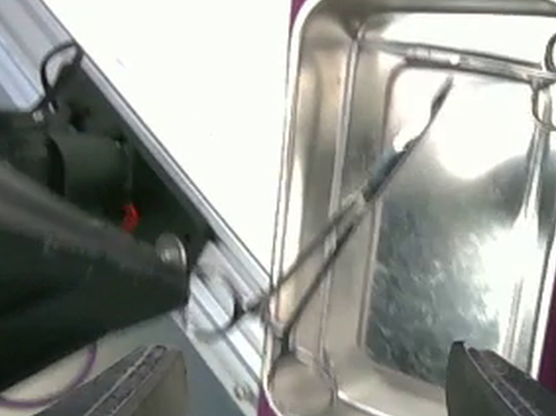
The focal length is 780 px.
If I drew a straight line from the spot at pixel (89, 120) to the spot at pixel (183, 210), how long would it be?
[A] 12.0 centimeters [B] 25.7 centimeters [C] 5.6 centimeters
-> A
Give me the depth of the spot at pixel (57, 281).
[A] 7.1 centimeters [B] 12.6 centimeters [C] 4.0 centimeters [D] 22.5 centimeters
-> D
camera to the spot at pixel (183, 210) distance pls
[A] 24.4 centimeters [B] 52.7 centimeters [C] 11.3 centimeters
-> B
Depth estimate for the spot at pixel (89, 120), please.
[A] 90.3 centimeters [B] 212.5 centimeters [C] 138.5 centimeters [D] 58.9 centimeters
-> D
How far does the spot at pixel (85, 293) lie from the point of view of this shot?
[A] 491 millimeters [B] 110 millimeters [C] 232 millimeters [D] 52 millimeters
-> C
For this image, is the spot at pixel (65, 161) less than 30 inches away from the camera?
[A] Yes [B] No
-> A
